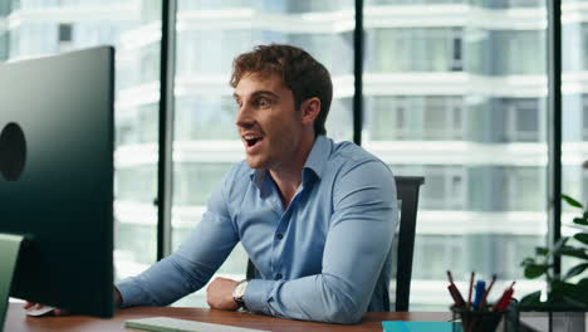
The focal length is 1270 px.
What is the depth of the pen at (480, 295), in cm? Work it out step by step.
Opposite edges: (481, 279), (477, 307)
Actual span across the view ≈ 4.3 cm
Span in pixels = √((481 - 477)² + (307 - 279)²) = 28 px
Depth = focal length · actual span / span in pixels = 1270 · 4.3 / 28 = 195.0 cm
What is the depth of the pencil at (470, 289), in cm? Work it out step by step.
Opposite edges: (472, 271), (468, 307)
Actual span across the view ≈ 5.6 cm
Span in pixels = √((472 - 468)² + (307 - 271)²) = 36 px
Depth = focal length · actual span / span in pixels = 1270 · 5.6 / 36 = 197.6 cm
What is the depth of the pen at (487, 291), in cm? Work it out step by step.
Opposite edges: (494, 274), (481, 309)
Actual span across the view ≈ 5.6 cm
Span in pixels = √((494 - 481)² + (309 - 274)²) = 37 px
Depth = focal length · actual span / span in pixels = 1270 · 5.6 / 37 = 192.2 cm
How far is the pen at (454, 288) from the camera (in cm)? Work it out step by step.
Opposite edges: (446, 270), (465, 308)
Actual span across the view ≈ 6.4 cm
Span in pixels = √((465 - 446)² + (308 - 270)²) = 42 px
Depth = focal length · actual span / span in pixels = 1270 · 6.4 / 42 = 193.5 cm
